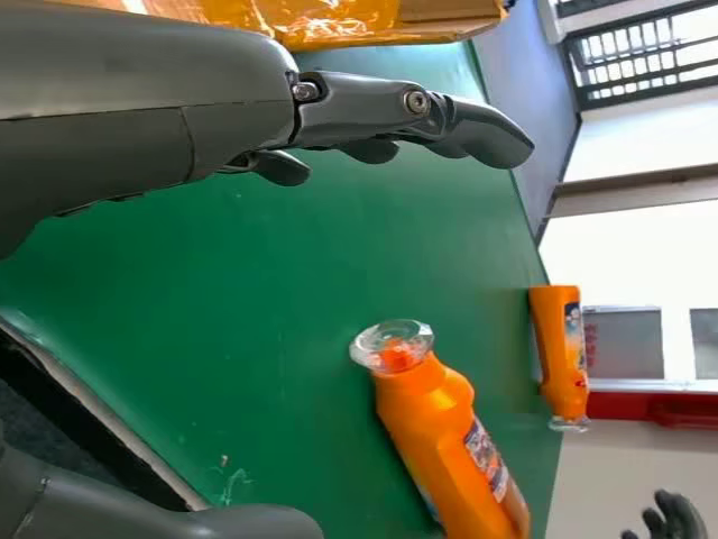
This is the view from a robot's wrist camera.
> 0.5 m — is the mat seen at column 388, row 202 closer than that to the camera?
Yes
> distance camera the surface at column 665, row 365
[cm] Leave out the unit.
110.1
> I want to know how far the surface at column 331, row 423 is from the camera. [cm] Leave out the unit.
32.2
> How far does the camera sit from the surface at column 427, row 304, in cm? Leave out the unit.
42.7
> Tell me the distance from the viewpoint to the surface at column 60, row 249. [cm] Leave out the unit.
20.2
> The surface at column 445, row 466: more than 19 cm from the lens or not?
Yes
